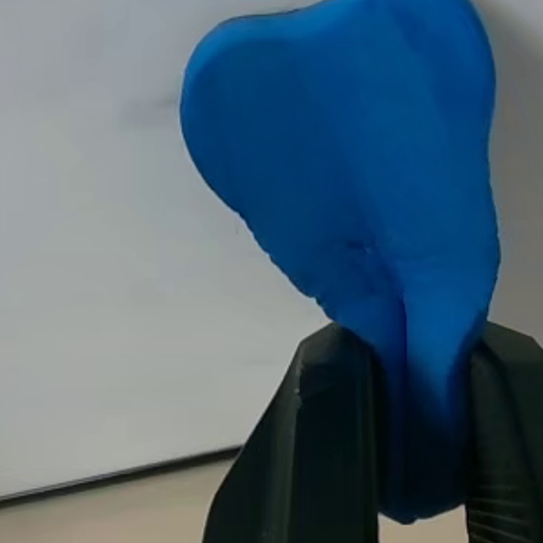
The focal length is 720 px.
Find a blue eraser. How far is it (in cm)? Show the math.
Position in the image: (336, 117)
Endpoints: (306, 7), (466, 442)
Size in the image = sqrt((466 - 306)**2 + (442 - 7)**2) = 463 px
Actual size ~ 5.4 cm
Distance from the camera = focal length * actual size / size in the image = 720 * 5.4 / 463 = 8.4 cm
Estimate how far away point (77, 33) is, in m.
0.085
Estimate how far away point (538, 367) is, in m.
0.078
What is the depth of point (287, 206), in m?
0.087
